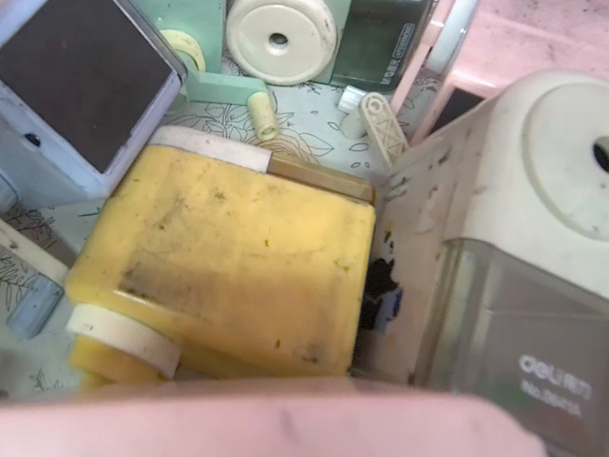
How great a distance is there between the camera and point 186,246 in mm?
124

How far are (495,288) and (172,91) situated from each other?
105mm

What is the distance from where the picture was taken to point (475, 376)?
0.106 m

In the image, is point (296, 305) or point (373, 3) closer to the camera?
point (296, 305)

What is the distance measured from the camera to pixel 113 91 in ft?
0.398

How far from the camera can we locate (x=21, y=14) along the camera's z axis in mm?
103

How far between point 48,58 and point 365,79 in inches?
5.43

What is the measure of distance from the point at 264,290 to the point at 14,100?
0.083 metres

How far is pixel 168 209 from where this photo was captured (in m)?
0.128

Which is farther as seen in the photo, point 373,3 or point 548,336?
point 373,3

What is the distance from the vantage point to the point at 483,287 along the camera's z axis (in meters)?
0.111

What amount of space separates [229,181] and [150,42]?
2.02 inches

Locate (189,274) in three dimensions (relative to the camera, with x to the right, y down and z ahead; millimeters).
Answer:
(-32, 12, 121)

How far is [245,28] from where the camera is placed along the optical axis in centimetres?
18.0

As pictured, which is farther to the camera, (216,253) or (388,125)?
(388,125)

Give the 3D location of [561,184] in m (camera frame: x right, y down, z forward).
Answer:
(0.056, -0.010, 0.116)

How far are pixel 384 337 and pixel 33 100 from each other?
111 mm

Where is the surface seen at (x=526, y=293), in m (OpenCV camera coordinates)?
(0.046, 0.012, 0.112)

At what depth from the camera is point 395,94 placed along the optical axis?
206 millimetres

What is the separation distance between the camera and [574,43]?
173mm

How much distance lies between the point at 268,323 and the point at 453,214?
52mm
